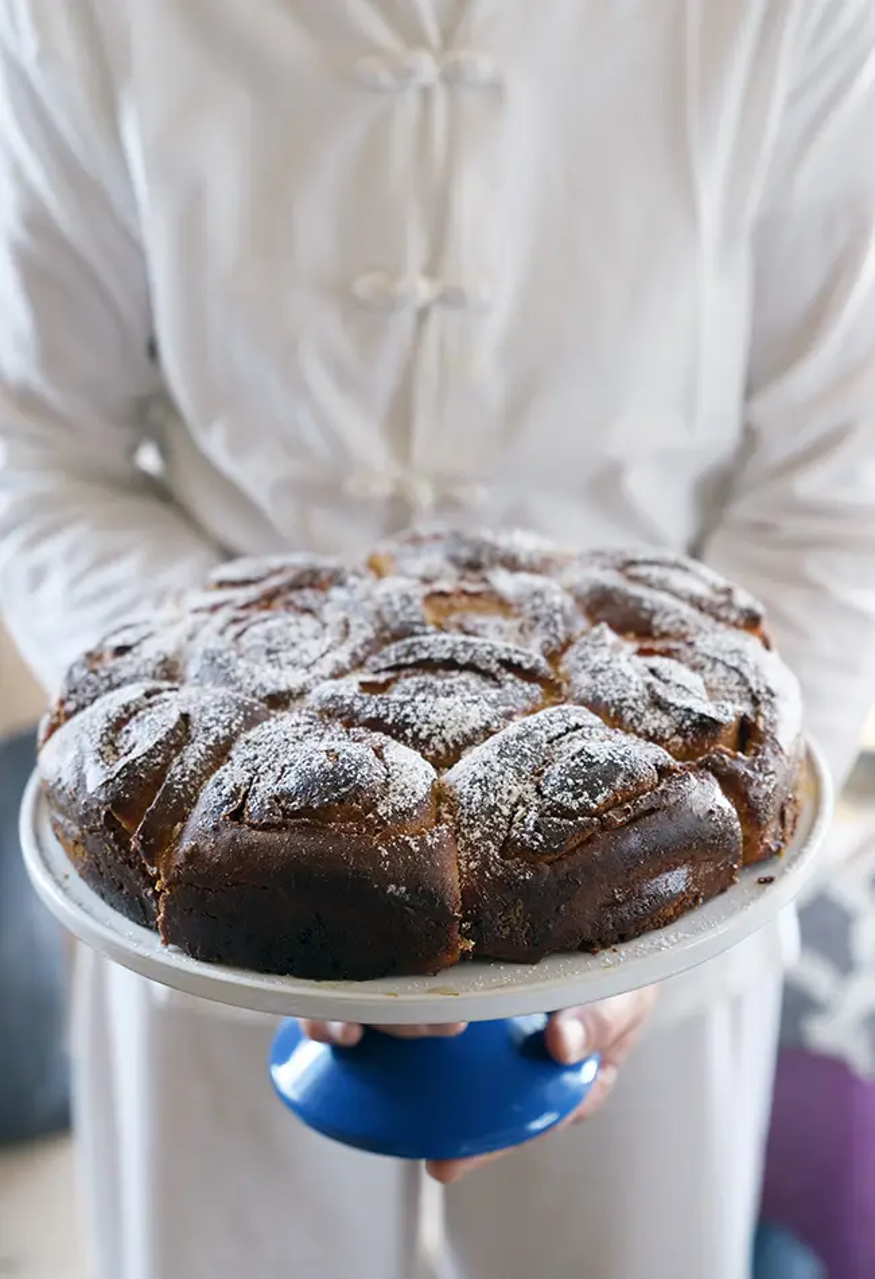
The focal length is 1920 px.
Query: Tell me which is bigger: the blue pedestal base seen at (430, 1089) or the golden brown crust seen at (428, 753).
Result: golden brown crust
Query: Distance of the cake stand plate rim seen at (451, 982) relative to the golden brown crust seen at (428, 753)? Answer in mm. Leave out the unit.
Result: 83
